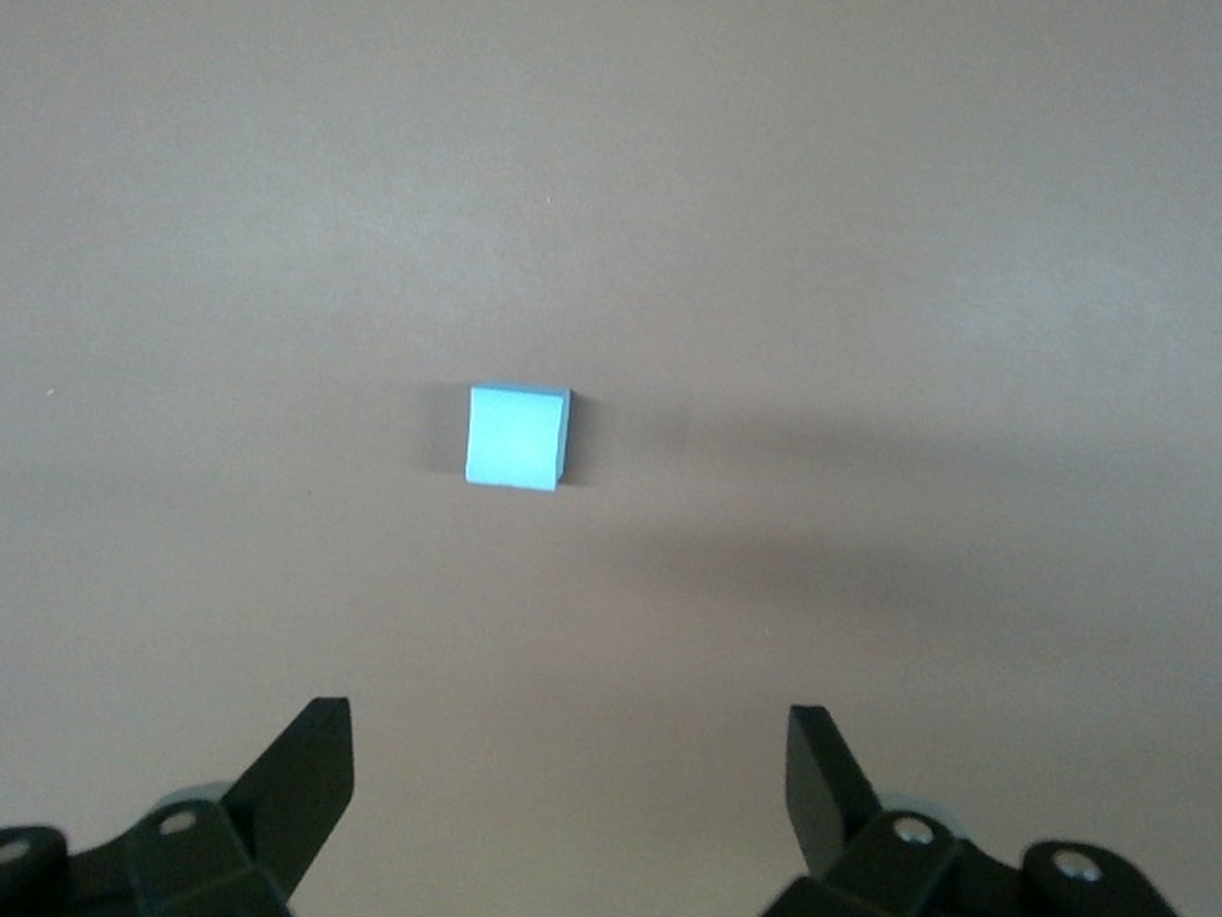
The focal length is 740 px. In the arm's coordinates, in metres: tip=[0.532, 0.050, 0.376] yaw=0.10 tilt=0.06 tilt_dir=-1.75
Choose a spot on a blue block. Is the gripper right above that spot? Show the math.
Blue block: at (520, 440)
Where the gripper would land: (611, 479)
Gap right in the picture ≈ -0.056 m
Gap up in the picture ≈ 0.036 m
Picture right, in the arm's axes = (cos(yaw), sin(yaw)) = (cos(0.10), sin(0.10)) = (0.995, 0.100)
Picture up, in the arm's axes = (-sin(yaw), cos(yaw)) = (-0.100, 0.995)
Move = gap right * picture right + gap up * picture up = -0.056 * (0.995, 0.100) + 0.036 * (-0.100, 0.995) = (-0.059, 0.030) m
Target = tip + move = (0.532, 0.050) + (-0.059, 0.030) = (0.473, 0.080) m
Length of the move = sqrt((-0.059)^2 + 0.030^2) = 0.066 m
Lined up (within 0.02 m)? 0.066 >= 0.02, so no
